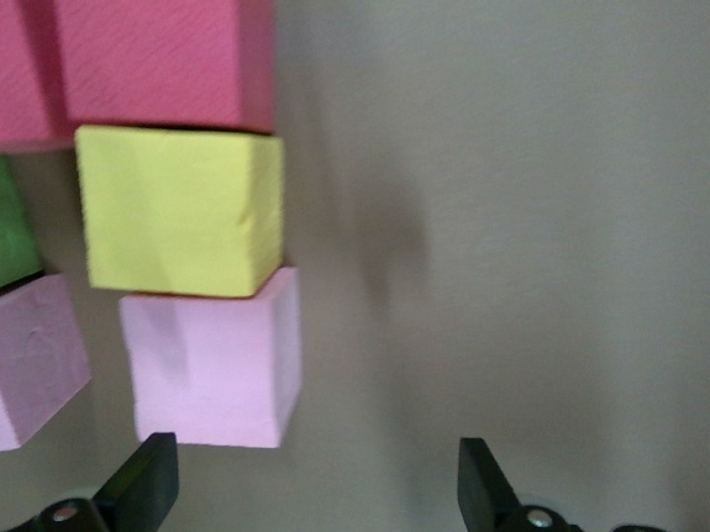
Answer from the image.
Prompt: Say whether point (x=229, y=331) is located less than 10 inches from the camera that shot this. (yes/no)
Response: Yes.

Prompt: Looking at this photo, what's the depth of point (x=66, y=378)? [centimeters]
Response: About 23.0 centimeters.

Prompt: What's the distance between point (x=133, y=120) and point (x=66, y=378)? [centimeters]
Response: Best guess: 14.1 centimeters.

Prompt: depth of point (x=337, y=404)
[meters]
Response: Approximately 0.248 meters.

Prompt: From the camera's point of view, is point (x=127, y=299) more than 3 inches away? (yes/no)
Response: Yes.

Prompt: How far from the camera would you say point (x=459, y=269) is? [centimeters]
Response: It's 22.8 centimeters away.

